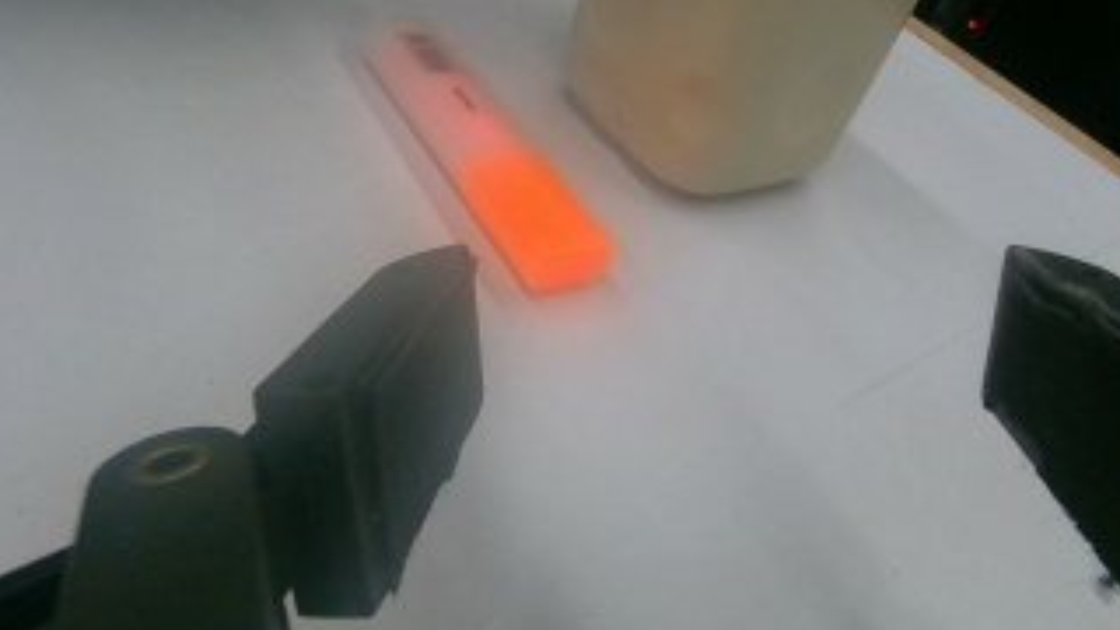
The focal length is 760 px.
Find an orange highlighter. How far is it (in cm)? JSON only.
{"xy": [554, 246], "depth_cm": 18.4}
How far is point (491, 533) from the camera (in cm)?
14.1
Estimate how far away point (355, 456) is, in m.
0.066
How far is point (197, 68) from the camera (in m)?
0.213
